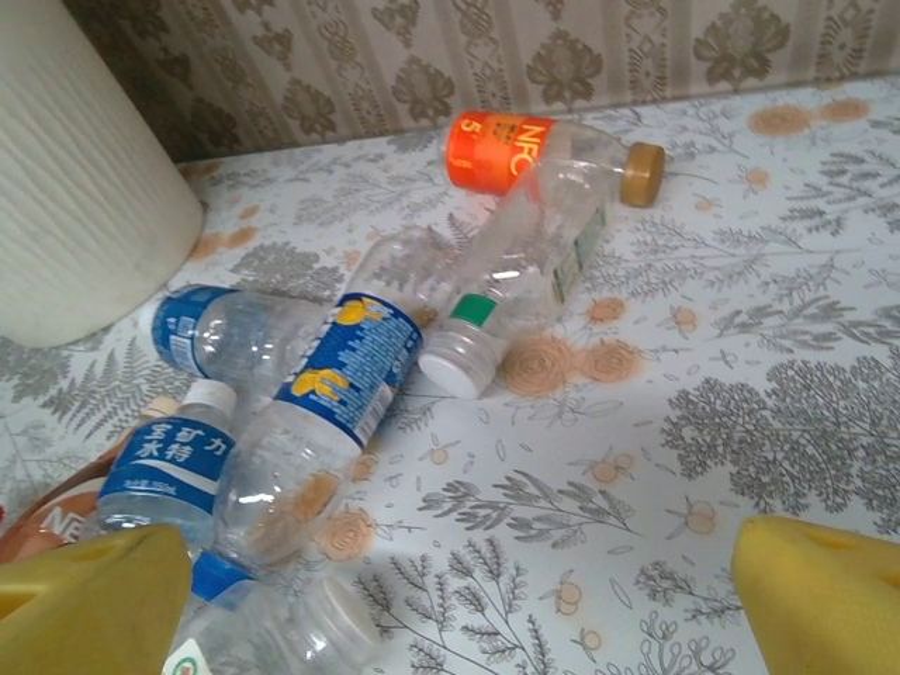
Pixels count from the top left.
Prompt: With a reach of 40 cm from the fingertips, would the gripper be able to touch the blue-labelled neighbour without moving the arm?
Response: yes

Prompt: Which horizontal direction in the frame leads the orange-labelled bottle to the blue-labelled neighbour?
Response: left

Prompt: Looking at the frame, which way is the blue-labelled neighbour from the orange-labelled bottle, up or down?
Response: down

